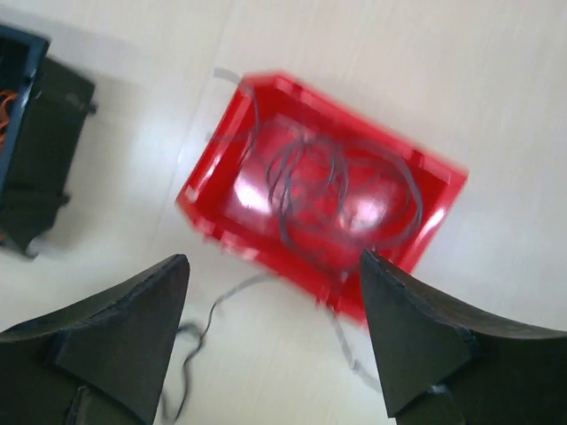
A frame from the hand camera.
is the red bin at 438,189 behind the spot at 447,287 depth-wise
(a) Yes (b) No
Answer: (b)
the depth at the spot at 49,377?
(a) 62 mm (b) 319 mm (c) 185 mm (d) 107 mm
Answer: (a)
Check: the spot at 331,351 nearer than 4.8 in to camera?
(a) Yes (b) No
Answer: (b)
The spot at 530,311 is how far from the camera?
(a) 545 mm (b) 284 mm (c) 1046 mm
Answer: (b)
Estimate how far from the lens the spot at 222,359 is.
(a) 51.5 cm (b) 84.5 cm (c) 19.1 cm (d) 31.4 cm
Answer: (d)
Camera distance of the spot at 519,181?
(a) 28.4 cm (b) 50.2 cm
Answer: (a)
